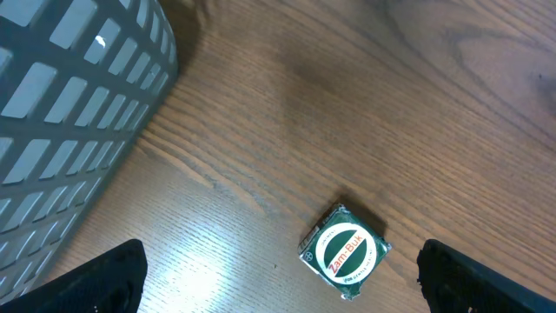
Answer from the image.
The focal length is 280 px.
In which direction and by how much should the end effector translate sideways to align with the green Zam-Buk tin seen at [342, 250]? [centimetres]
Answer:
Right: 5.8 centimetres.
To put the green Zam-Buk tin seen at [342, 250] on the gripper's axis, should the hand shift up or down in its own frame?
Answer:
Down.
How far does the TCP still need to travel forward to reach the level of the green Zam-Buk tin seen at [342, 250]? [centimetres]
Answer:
~12.6 centimetres.
